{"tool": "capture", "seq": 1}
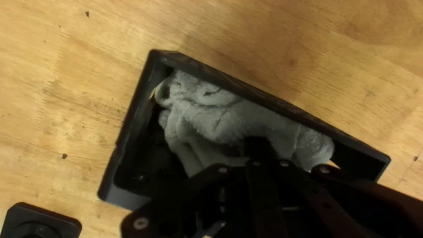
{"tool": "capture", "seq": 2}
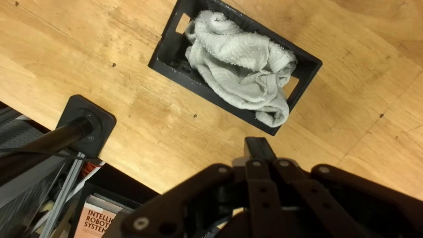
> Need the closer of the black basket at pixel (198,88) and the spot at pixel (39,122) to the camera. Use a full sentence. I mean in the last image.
Comparing the black basket at pixel (198,88) and the spot at pixel (39,122), the smaller distance from the camera belongs to the black basket at pixel (198,88).
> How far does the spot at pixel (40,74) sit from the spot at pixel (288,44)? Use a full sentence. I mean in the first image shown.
The Euclidean distance from the spot at pixel (288,44) to the spot at pixel (40,74) measures 24.2 centimetres.
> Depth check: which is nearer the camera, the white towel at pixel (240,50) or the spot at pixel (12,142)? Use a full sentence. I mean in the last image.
For the white towel at pixel (240,50) versus the spot at pixel (12,142), closer to the camera is the white towel at pixel (240,50).
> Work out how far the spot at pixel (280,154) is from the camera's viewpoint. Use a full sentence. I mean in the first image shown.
The range from the camera to the spot at pixel (280,154) is 16.1 centimetres.
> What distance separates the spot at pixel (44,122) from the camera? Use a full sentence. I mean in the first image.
The range from the camera to the spot at pixel (44,122) is 24.4 centimetres.
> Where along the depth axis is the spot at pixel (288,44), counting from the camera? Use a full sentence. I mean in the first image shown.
From where the picture was taken, the spot at pixel (288,44) is about 24.0 centimetres away.
